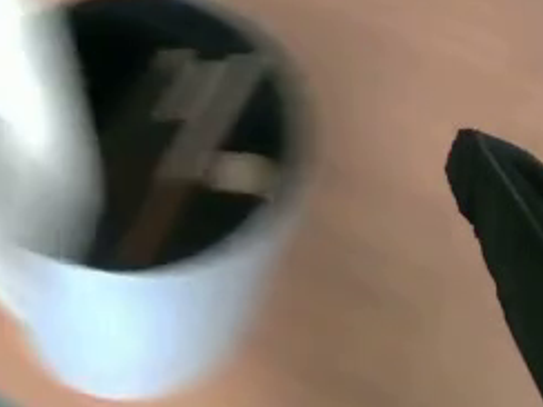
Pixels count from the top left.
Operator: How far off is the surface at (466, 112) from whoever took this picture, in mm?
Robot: About 585 millimetres
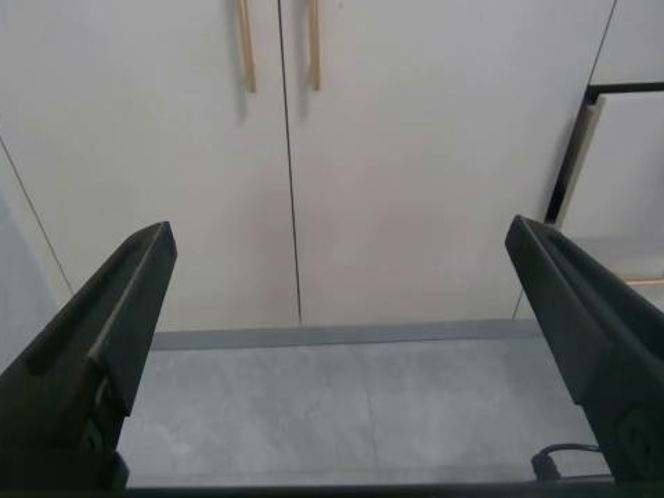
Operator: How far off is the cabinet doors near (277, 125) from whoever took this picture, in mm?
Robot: About 594 millimetres
